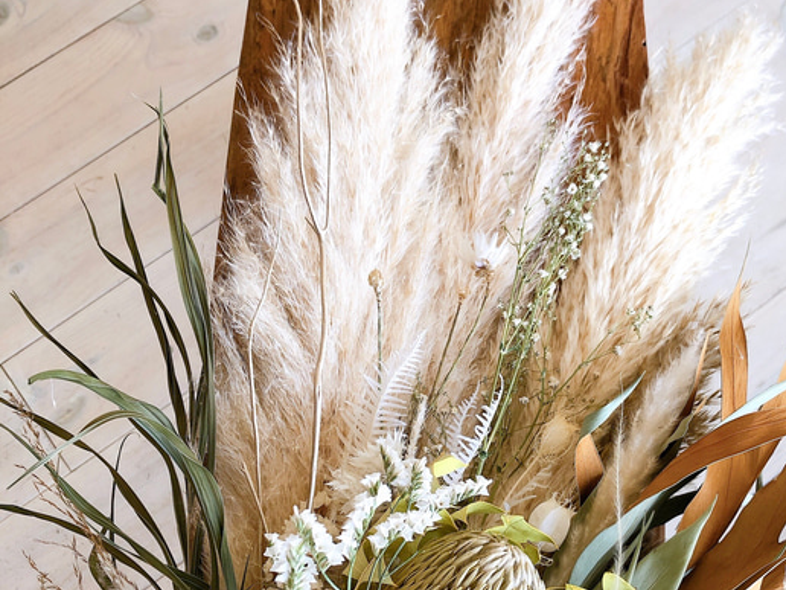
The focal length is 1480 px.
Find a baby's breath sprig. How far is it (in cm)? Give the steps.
Position in the image: (539, 285)
Opposite edges: (479, 471), (591, 142)
Apparent size = √((591 - 479)² + (471 - 142)²) = 348 px
Physical size ≈ 18.7 cm
Depth = focal length × physical size / apparent size = 1480 × 18.7 / 348 = 79.5 cm
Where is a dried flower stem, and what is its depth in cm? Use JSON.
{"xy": [306, 195], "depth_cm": 66.9}
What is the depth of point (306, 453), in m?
0.76
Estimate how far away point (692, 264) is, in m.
0.82
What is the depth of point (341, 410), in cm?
77.0
